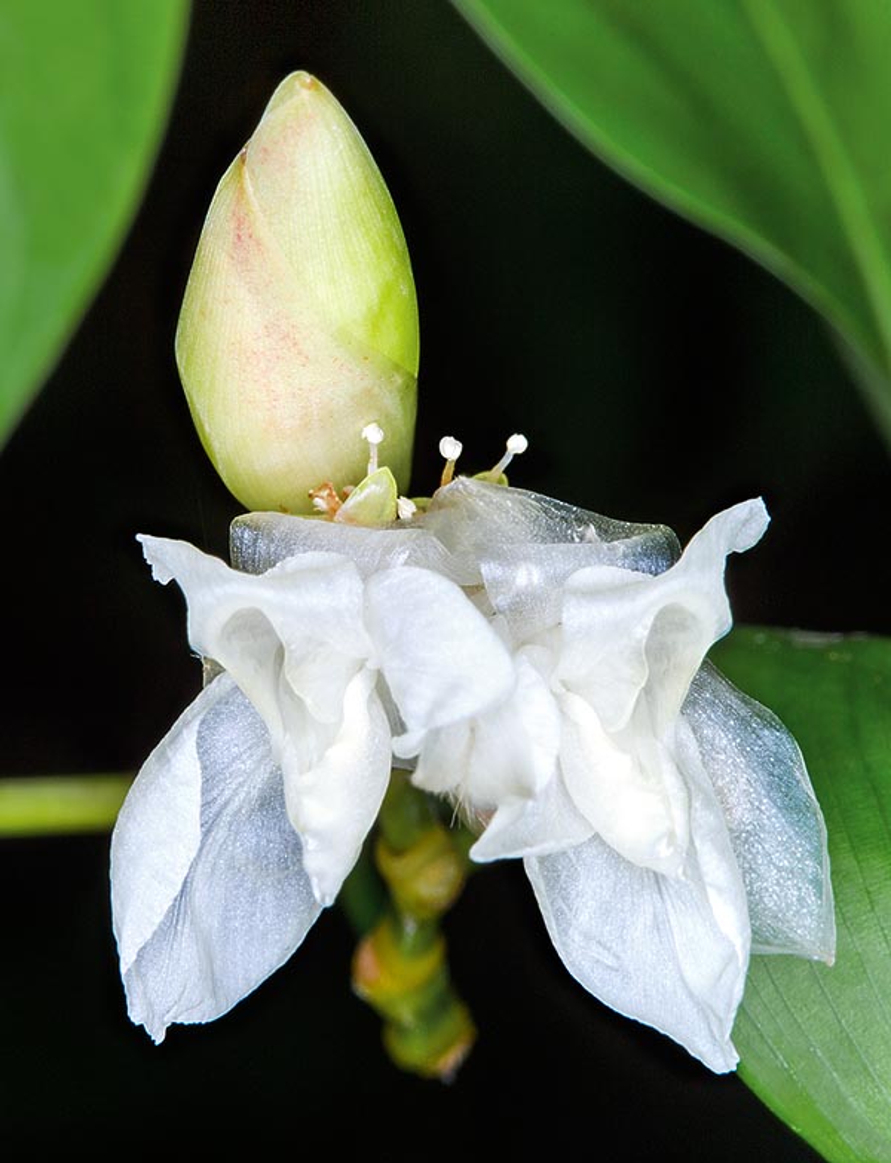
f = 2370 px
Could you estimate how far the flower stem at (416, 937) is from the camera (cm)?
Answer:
11.1
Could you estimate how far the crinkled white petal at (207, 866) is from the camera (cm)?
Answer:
9.3
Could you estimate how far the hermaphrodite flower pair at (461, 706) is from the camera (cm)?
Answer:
8.3
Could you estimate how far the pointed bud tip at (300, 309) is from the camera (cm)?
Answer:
9.1
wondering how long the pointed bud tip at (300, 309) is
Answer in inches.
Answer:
0.7
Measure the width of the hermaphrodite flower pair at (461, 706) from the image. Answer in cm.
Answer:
3.0
